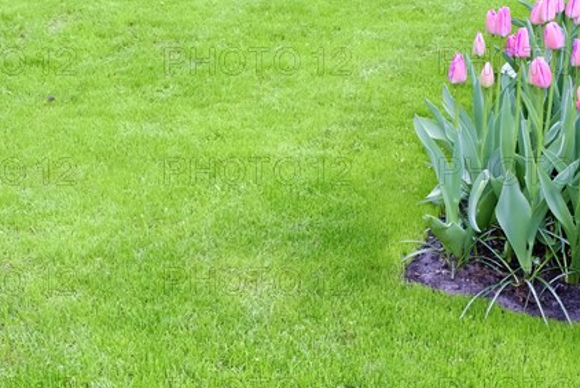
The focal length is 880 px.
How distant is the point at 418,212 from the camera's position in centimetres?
502

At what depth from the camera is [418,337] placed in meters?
3.93

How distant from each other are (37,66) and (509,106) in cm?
458

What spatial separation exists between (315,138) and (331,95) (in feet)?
2.75

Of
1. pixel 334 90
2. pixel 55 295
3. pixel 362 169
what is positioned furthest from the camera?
pixel 334 90

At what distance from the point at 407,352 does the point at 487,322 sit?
45 cm

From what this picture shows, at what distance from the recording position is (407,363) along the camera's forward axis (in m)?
3.72

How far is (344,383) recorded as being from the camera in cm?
364

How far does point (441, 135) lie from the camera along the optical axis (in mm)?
4788

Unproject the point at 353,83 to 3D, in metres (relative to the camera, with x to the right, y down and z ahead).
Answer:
(0.51, -0.88, 7.04)

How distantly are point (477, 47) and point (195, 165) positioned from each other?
2196 mm

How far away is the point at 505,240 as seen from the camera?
4510mm

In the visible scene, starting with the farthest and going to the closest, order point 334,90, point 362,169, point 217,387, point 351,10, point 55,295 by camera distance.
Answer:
1. point 351,10
2. point 334,90
3. point 362,169
4. point 55,295
5. point 217,387

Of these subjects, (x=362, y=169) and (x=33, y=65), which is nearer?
(x=362, y=169)

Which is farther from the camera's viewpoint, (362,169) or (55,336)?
(362,169)

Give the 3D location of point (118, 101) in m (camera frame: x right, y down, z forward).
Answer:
(-1.30, -0.71, 6.74)

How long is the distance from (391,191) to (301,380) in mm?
1895

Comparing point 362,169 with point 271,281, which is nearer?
point 271,281

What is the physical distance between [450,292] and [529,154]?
77cm

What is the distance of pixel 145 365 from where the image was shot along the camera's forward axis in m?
3.72

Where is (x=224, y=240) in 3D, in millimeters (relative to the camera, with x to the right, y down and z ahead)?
(-354, 250, 4781)

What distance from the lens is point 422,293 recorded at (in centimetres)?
423

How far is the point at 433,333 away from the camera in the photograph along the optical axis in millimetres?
3933
